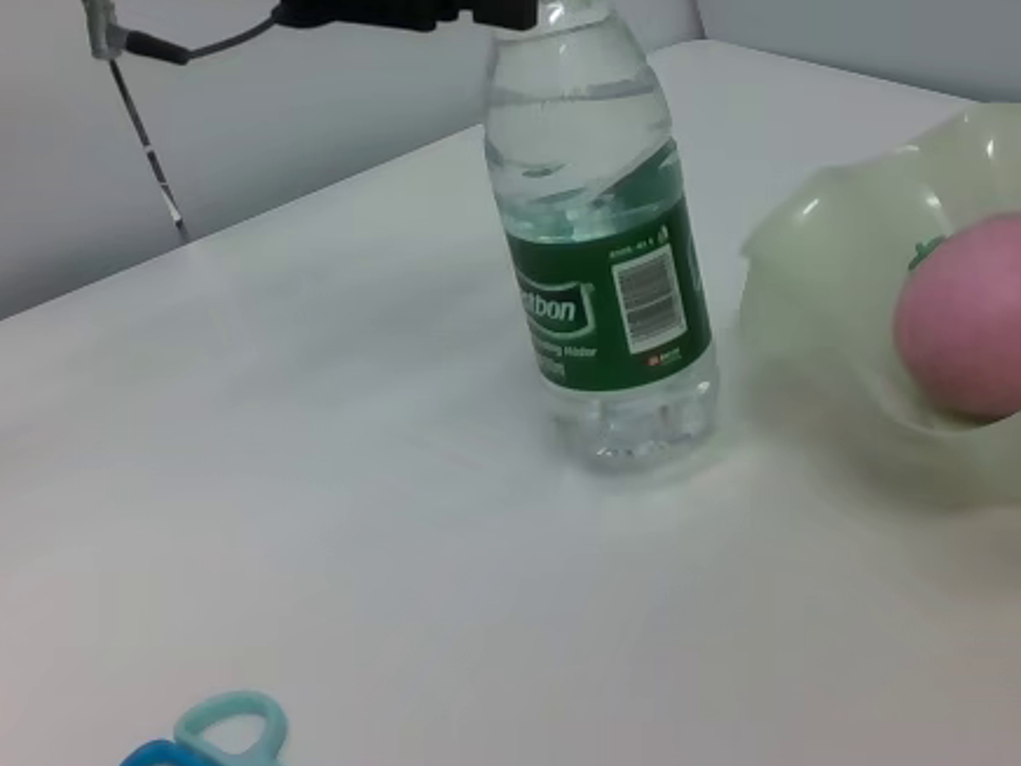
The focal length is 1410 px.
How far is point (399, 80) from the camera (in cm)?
86.6
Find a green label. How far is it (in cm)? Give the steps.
Location: (614, 305)
Opposite edges: (527, 323), (698, 283)
Apparent size = sqrt((698 - 527)**2 + (323 - 283)**2) = 176 px
Real size ~ 5.9 cm
Depth = focal length * real size / apparent size = 1410 * 5.9 / 176 = 47.3 cm
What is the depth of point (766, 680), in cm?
37.2
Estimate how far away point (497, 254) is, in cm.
68.1
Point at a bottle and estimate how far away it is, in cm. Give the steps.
Location: (584, 162)
Opposite edges: (497, 202), (681, 165)
Apparent size = sqrt((681 - 497)**2 + (202 - 165)**2) = 188 px
Real size ~ 6.1 cm
Depth = focal length * real size / apparent size = 1410 * 6.1 / 188 = 45.8 cm
